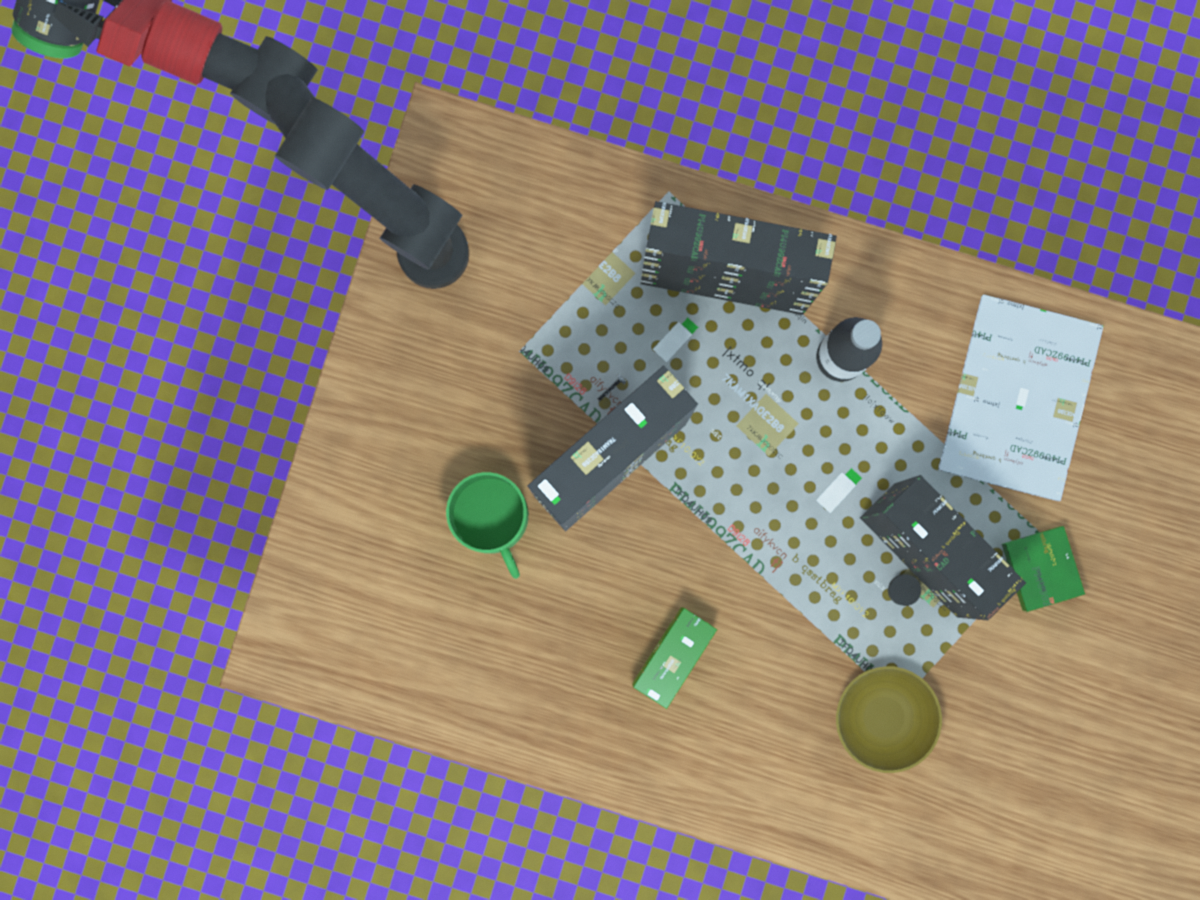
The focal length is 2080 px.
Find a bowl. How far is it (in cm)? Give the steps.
Pixel: (888, 719)
Edges: (889, 666), (889, 772)
Size in pixels = 772 - 666 = 106 px
Actual size ≈ 12.2 cm
Distance = focal length × actual size / size in pixels = 2080 × 12.2 / 106 = 239.4 cm
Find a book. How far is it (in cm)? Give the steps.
Pixel: (1020, 398)
Edges: (999, 485), (1043, 310)
Size in pixels = √((1043 - 999)² + (485 - 310)²) = 180 px
Actual size ≈ 21.4 cm
Distance = focal length × actual size / size in pixels = 2080 × 21.4 / 180 = 247.3 cm
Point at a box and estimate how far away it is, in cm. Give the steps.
Pixel: (1044, 568)
Edges: (1032, 534), (1054, 603)
Size in pixels = √((1054 - 1032)² + (603 - 534)²) = 72 px
Actual size ≈ 8.5 cm
Distance = focal length × actual size / size in pixels = 2080 × 8.5 / 72 = 245.6 cm
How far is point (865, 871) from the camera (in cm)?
244.1
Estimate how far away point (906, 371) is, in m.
2.478
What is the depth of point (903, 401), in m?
2.476
